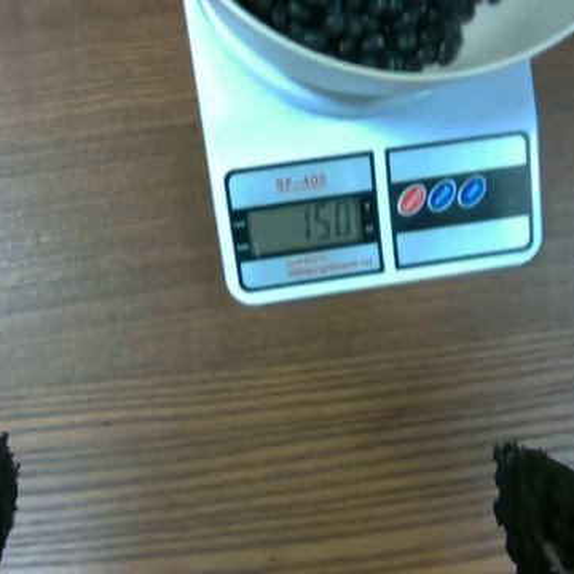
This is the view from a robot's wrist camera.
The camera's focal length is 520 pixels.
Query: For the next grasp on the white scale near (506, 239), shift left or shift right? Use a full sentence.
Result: To line up with the white scale near (506, 239), the gripper must shift right.
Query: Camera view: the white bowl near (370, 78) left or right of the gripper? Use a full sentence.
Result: Horizontally, the white bowl near (370, 78) is offset from the gripper to the right.
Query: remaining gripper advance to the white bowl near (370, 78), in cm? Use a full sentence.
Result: The forward offset of the white bowl near (370, 78) from the gripper's fingertips along the tool axis is 9.3 cm.
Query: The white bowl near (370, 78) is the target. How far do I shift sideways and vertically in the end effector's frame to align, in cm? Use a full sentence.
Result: The alignment correction needed for the white bowl near (370, 78) in the end effector's frame is 3.1 cm right and 6.1 cm up.
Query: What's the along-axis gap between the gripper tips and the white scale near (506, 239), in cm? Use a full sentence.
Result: In the pointing direction, the distance still to close between the jaws and the white scale near (506, 239) is 15.9 cm.
